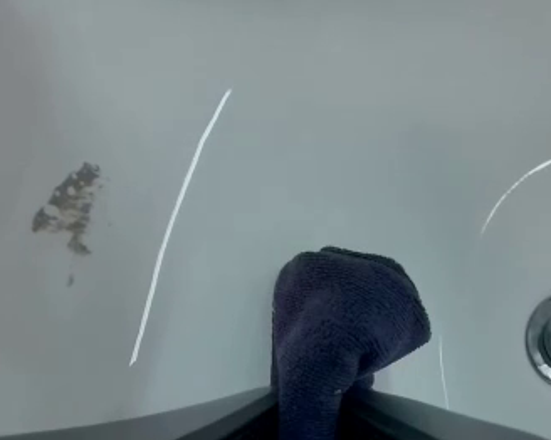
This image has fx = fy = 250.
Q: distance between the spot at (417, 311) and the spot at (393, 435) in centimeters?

5.3 centimeters

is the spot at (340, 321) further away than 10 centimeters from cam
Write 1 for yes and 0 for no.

0

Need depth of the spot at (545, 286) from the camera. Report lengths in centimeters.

12.6 centimeters

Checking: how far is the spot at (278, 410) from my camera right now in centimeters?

7.6 centimeters

